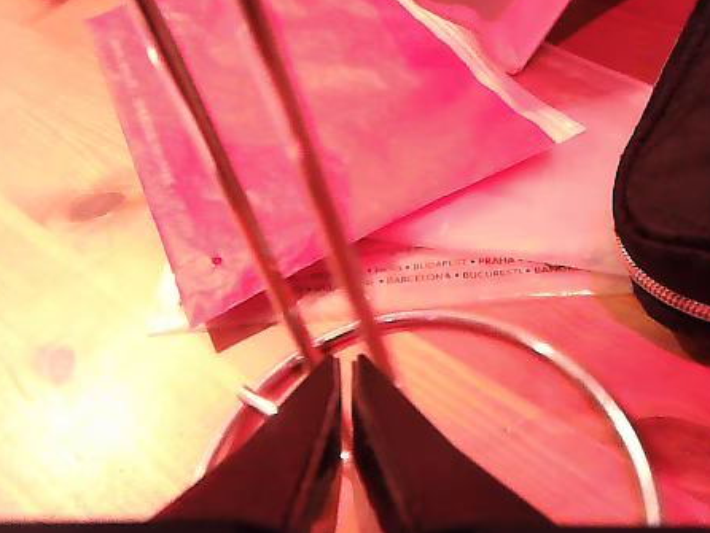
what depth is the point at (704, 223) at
193 millimetres.
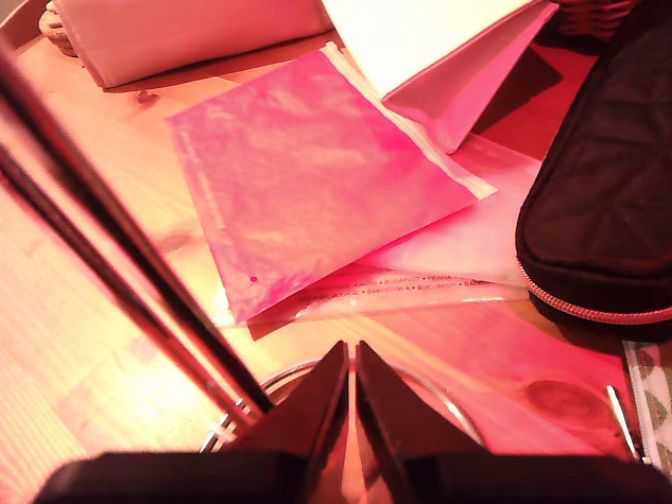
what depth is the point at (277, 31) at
468 millimetres.
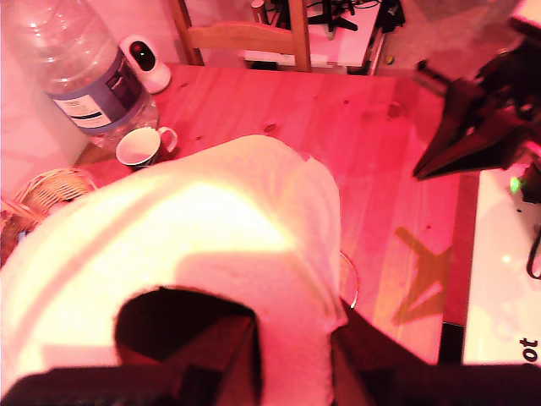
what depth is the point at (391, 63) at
1736 millimetres.
